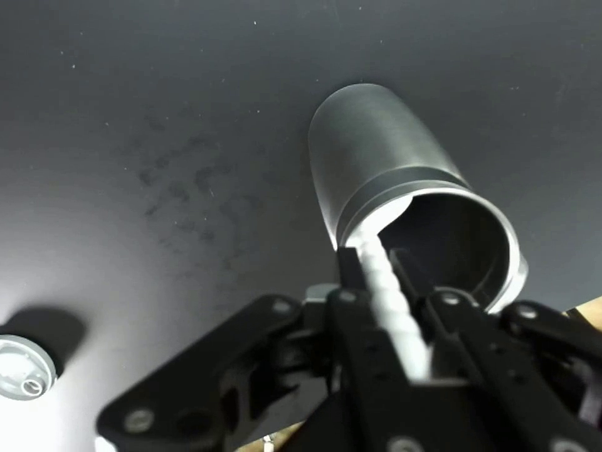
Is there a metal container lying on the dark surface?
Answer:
Yes, a silver metal container is lying on the dark surface.
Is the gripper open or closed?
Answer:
The gripper is mostly closed, with its black fingers near each other.
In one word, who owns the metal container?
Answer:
Unknown
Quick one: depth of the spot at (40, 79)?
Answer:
roughly 39.3 centimeters
